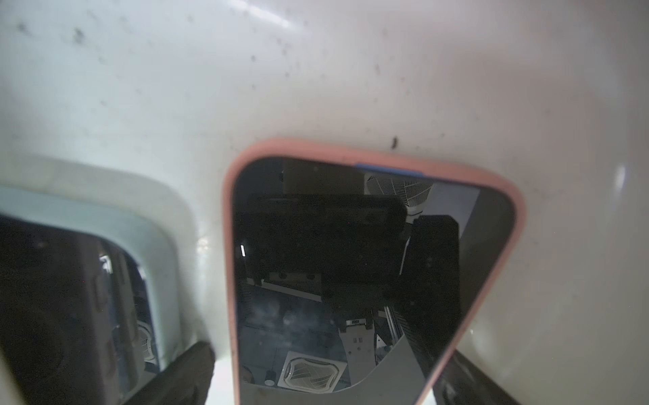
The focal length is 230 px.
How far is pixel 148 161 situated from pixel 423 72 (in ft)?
0.224

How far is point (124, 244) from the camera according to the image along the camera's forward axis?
0.202 feet

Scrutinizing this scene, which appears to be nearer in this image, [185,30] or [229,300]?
[185,30]

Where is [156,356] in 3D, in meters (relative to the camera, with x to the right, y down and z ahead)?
(-0.057, 0.047, 0.079)

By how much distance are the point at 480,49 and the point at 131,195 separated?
0.295 ft

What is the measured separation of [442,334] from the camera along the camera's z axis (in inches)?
3.11

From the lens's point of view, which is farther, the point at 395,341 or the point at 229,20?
the point at 395,341

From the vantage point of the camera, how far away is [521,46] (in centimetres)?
4.7

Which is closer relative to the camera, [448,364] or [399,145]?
[399,145]

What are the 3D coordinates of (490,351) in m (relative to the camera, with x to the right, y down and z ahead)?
(0.068, 0.052, 0.091)

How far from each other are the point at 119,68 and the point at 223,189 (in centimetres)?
3.1

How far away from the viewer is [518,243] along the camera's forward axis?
0.070m

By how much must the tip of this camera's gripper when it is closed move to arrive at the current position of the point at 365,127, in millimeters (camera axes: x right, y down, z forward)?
(10, -69, -41)

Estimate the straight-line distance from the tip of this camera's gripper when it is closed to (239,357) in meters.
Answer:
0.033

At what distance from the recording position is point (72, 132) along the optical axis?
0.177ft

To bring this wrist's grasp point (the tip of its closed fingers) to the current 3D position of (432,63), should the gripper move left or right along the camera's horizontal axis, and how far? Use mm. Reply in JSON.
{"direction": "right", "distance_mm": 23}

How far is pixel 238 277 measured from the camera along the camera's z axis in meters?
0.072

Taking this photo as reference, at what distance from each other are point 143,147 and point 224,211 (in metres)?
0.024

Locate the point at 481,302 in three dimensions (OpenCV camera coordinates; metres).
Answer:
(0.053, 0.028, 0.075)

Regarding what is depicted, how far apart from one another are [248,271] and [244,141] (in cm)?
3.8

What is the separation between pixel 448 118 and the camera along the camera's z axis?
0.054 m

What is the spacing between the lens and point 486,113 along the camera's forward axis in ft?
0.175

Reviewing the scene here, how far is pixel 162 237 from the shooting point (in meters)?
0.068
